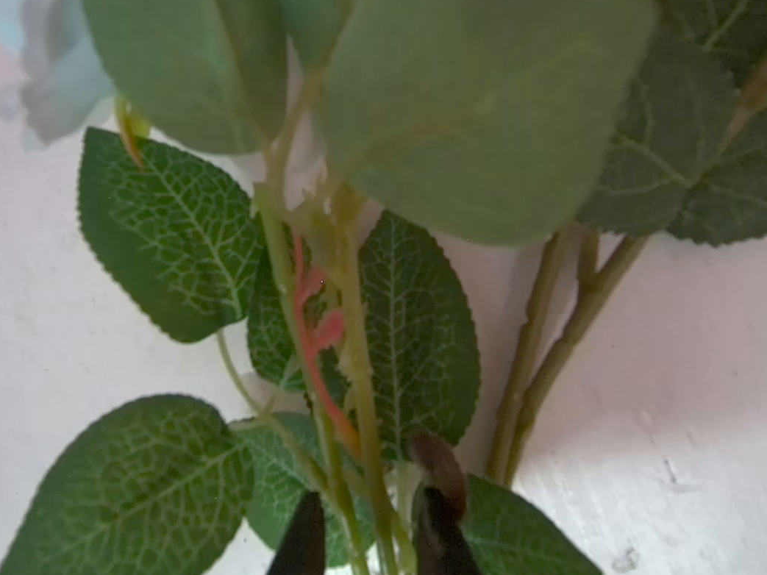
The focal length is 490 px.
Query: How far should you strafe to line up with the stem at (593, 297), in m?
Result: 0.051 metres right, approximately.
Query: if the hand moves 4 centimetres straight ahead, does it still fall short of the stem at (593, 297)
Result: No.
